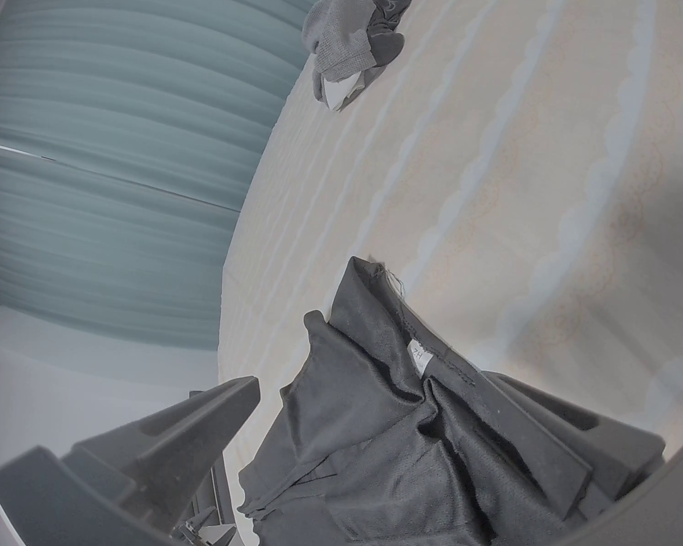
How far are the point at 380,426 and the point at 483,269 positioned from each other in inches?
4.73

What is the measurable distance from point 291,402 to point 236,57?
5.188ft

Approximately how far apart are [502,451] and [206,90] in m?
1.663

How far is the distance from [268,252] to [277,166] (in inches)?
11.87

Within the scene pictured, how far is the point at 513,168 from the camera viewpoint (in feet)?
0.358

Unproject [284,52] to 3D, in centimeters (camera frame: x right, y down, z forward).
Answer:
(-35.1, -122.7, 100.7)

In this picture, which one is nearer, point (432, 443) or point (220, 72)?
point (432, 443)

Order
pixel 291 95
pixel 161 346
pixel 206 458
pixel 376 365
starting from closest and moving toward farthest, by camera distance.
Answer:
1. pixel 206 458
2. pixel 376 365
3. pixel 291 95
4. pixel 161 346

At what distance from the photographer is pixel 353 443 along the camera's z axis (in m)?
0.162

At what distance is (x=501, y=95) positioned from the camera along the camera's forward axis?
0.115m

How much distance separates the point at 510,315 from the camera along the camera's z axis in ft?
0.337

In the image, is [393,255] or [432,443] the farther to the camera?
[393,255]

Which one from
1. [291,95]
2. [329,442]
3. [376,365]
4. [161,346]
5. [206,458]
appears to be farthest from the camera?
[161,346]

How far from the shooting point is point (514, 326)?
100 millimetres

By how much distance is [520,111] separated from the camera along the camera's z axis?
0.341ft

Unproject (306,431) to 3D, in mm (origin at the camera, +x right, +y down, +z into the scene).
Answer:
(-37, 159, 215)

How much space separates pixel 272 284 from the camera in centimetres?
44.3

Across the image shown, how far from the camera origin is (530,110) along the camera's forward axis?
0.322ft

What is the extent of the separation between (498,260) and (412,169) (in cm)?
10.9

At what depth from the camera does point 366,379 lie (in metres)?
0.162

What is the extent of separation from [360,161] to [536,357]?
0.814 feet

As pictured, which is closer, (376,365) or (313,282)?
(376,365)

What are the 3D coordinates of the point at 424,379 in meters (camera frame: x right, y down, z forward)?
(0.051, 0.067, 0.137)
